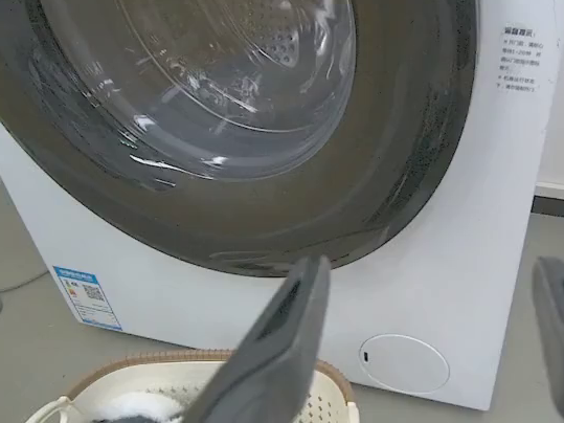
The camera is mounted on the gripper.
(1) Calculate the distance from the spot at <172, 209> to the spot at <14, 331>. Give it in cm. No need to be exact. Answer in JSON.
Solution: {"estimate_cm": 47}
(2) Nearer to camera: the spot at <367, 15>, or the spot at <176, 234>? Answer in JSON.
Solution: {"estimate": "spot at <367, 15>"}
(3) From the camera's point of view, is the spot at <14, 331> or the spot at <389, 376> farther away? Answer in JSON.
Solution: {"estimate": "spot at <14, 331>"}
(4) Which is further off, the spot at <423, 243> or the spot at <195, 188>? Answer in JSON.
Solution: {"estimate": "spot at <195, 188>"}
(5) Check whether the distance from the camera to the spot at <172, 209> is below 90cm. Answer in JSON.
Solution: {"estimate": true}
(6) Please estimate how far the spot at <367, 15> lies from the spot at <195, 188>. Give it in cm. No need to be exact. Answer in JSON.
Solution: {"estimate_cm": 26}
